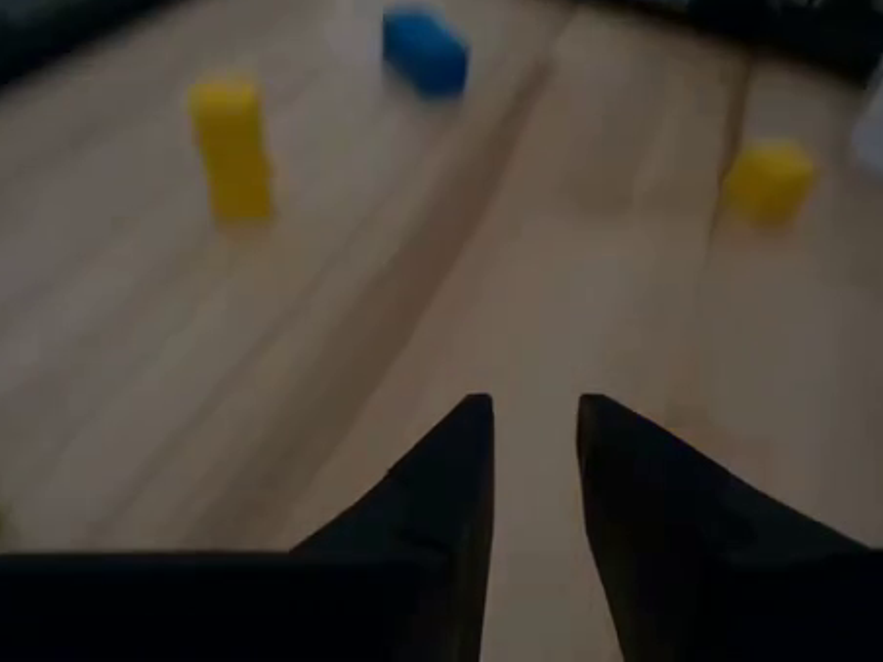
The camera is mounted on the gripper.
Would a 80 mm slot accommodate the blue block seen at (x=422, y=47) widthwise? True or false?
True.
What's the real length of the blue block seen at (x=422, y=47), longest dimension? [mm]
70 mm.
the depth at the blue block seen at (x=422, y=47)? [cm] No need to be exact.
38 cm.
